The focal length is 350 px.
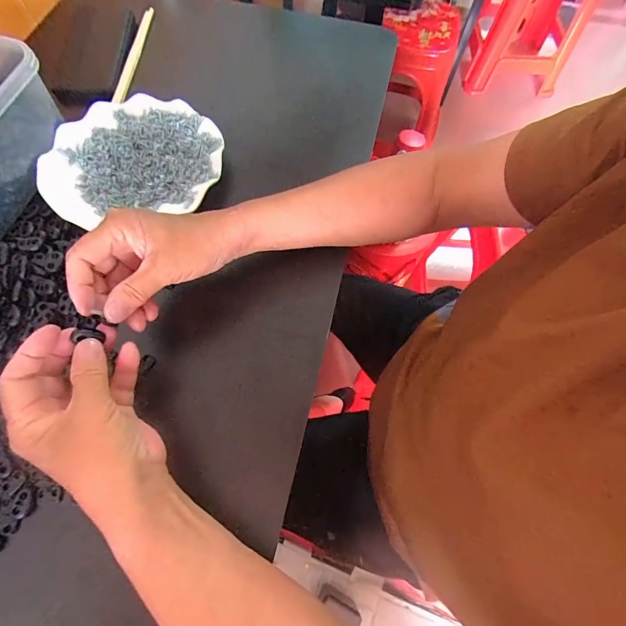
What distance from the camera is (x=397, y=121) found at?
1.384 metres

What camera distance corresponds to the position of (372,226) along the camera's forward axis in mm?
331

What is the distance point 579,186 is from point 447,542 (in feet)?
0.809

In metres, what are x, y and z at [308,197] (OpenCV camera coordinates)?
(-0.004, -0.102, 0.309)

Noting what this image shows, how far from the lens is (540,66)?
1.468 metres

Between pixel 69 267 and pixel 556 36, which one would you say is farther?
pixel 556 36

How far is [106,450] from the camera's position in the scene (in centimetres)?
21.6

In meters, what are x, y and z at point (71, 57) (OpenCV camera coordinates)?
(-0.368, -0.390, 0.533)

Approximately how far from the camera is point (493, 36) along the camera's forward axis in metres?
1.470

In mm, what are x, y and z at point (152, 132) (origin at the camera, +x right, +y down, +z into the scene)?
(-178, -201, 388)

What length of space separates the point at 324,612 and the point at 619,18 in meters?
2.928

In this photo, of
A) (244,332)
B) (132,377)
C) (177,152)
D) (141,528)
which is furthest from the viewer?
(244,332)

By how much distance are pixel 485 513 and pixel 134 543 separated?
0.204 metres

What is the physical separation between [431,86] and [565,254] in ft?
3.620

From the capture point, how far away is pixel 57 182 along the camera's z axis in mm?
374

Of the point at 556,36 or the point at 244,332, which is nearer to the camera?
the point at 244,332

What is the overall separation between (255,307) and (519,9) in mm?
1781

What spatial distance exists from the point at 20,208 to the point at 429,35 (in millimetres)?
1137

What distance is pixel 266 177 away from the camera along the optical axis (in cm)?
84.6

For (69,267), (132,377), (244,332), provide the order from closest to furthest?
(69,267) < (132,377) < (244,332)

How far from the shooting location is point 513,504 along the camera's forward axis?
19.3 cm

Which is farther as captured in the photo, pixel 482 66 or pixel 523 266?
pixel 482 66

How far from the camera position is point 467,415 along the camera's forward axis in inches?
10.11
